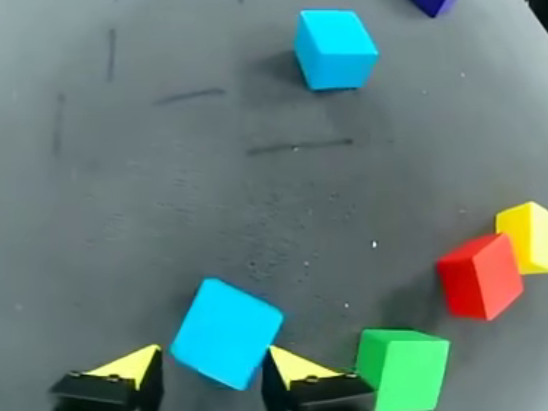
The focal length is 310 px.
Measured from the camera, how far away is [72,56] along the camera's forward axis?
0.150 meters

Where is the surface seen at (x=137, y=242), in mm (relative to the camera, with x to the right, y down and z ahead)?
(-61, 16, 127)

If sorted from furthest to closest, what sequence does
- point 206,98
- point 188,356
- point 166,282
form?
point 206,98, point 166,282, point 188,356

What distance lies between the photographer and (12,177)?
0.422 ft

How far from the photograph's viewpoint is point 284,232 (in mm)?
133

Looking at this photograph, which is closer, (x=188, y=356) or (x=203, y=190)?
(x=188, y=356)

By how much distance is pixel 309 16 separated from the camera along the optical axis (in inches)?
5.03

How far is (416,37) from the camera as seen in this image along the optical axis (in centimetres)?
17.0

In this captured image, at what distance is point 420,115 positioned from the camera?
15.4 cm

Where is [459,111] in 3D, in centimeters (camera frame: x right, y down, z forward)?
(11.7, -5.9, 15.8)

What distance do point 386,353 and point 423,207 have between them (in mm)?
75

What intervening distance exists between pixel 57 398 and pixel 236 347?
0.060m

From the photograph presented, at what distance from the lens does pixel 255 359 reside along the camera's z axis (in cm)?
9.5

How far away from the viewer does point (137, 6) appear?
161 millimetres

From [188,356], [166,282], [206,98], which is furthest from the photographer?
[206,98]

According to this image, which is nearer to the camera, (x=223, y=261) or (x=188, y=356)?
(x=188, y=356)

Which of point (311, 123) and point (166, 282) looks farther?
point (311, 123)

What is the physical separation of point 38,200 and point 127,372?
0.112 meters

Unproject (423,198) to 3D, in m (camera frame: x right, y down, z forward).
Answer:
(0.076, -0.005, 0.142)

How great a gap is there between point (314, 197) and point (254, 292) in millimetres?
49

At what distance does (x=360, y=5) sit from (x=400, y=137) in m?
0.103

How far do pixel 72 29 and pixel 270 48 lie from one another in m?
0.140

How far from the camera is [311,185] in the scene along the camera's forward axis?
0.456 feet
